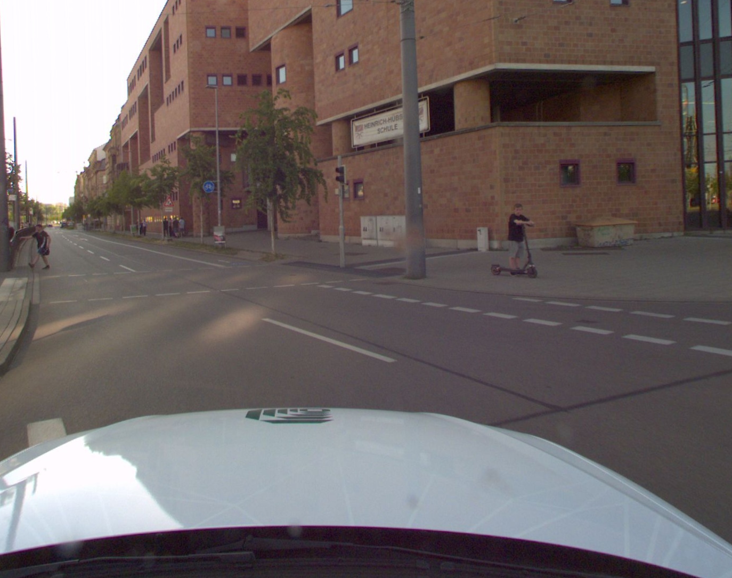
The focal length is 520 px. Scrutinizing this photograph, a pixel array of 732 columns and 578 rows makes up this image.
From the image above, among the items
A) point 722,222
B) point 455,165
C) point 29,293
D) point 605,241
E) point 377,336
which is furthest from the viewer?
point 722,222

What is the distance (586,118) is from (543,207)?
5968mm

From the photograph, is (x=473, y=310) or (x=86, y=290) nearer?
(x=473, y=310)

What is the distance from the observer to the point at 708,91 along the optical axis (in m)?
24.8

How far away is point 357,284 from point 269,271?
5.15 metres

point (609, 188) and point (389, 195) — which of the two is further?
point (389, 195)

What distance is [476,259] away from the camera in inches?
694

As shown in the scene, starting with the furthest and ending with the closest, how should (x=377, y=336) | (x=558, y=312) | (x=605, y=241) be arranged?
1. (x=605, y=241)
2. (x=558, y=312)
3. (x=377, y=336)

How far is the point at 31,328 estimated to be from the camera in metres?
7.49

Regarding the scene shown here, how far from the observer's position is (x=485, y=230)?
19.4m

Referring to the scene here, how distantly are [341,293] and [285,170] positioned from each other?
921 cm

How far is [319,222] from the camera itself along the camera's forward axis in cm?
2859

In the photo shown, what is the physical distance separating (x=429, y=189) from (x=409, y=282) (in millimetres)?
9207

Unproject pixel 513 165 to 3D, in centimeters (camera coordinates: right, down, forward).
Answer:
(507, -439, 1903)

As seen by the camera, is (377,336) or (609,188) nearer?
(377,336)

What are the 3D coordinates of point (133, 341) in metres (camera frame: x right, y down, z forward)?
(-3.17, 0.72, 6.74)

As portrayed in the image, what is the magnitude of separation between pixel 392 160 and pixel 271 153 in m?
6.14

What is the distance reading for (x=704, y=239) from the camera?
67.5 ft

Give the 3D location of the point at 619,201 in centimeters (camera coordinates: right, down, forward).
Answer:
(912, -332, 2067)

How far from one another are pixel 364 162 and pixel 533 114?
8327 mm

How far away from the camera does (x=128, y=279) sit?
14944 mm

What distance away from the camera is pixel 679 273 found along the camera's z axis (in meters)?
13.2

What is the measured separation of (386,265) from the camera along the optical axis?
17.4 meters
